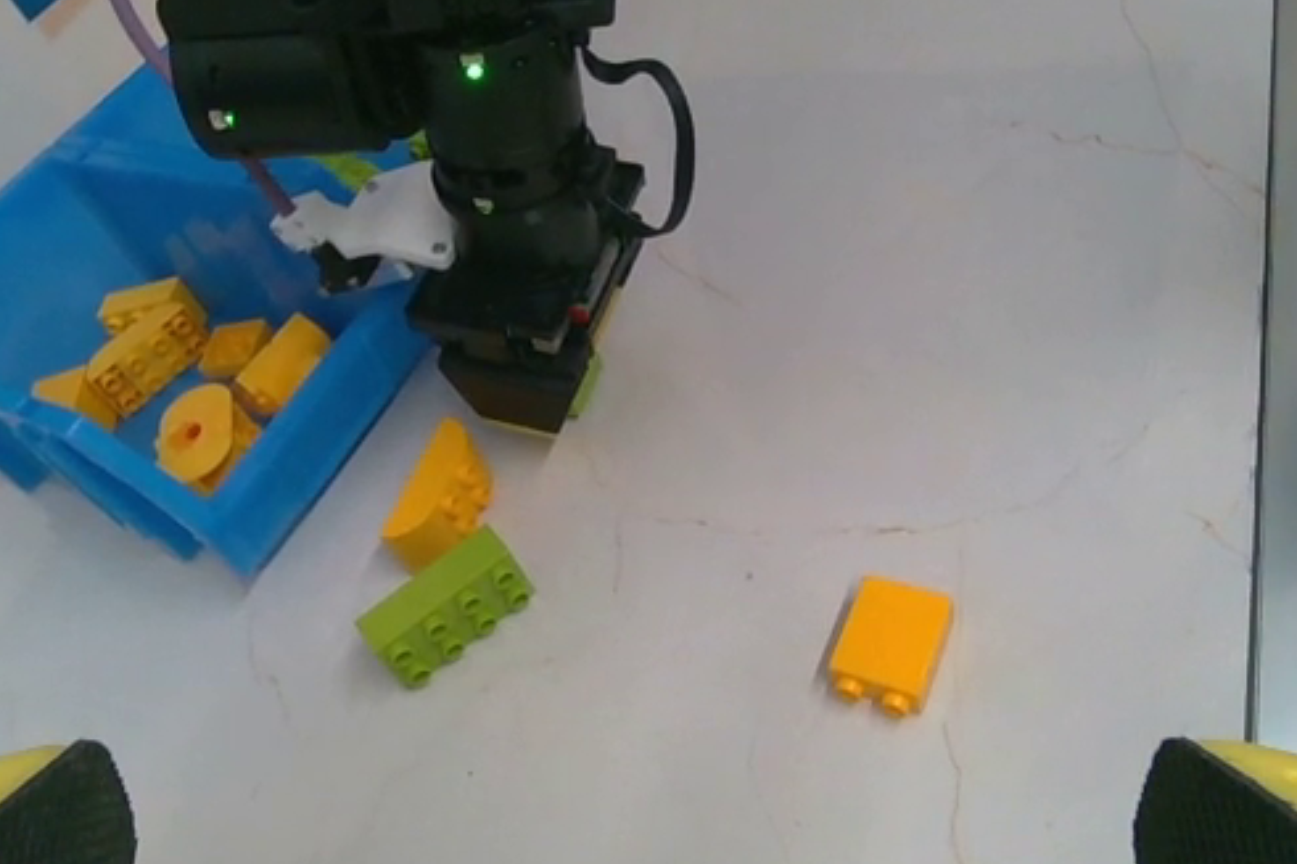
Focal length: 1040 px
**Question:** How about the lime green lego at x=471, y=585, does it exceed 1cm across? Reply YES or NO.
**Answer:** YES

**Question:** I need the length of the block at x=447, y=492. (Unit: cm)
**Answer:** 5.8cm

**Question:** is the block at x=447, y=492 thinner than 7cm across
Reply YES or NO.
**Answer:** YES

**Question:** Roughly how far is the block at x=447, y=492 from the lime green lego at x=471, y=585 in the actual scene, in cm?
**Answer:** 5.0cm

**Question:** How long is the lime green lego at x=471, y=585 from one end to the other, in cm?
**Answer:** 6.0cm

